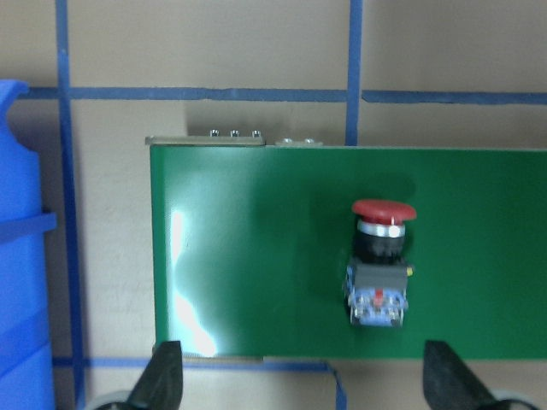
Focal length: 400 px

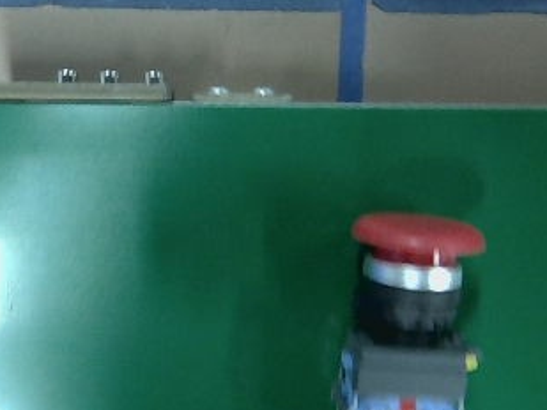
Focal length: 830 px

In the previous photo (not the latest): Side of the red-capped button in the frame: right.
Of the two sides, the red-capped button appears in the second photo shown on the right.
